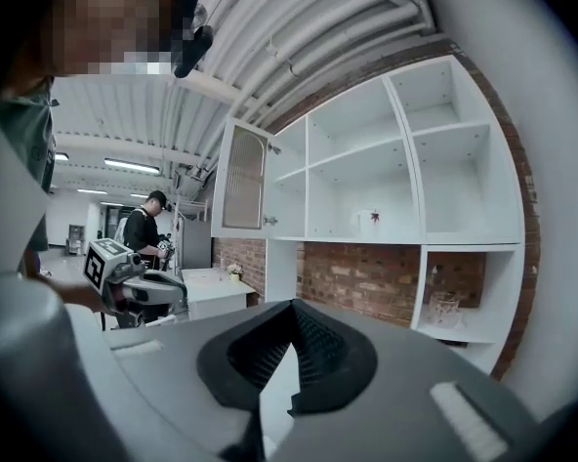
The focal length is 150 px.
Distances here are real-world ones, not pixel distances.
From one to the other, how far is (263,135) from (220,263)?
2114 mm

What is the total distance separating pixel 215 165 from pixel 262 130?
1.98 m

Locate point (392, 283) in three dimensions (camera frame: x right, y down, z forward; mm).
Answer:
(487, 253, 594)

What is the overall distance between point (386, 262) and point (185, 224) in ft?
9.29

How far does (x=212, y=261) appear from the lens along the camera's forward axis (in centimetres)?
264.1

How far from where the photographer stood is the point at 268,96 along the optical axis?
1.02 metres

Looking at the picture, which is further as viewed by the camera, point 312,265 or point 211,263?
point 211,263

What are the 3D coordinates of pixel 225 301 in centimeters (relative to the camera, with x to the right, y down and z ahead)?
(-56.8, 62.3, 118.9)

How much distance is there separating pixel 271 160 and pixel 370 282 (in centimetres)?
86.6

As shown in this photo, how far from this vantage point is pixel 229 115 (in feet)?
4.07

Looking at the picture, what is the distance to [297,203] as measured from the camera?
935mm

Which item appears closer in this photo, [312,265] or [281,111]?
[312,265]

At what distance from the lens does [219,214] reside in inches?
25.12

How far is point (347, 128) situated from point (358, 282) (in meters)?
0.85

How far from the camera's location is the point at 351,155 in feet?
1.60

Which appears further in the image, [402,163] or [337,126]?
[337,126]

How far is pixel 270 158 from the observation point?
81.7 centimetres

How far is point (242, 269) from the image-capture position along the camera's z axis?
5.535ft

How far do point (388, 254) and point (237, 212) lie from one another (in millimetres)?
755

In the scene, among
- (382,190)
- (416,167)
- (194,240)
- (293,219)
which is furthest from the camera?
(194,240)

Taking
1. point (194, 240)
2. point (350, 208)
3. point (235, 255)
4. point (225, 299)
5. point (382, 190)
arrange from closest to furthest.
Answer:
point (382, 190), point (350, 208), point (225, 299), point (235, 255), point (194, 240)

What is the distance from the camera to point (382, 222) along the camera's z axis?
59.5cm

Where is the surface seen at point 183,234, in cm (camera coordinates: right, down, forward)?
(-183.4, 7.1, 226.2)
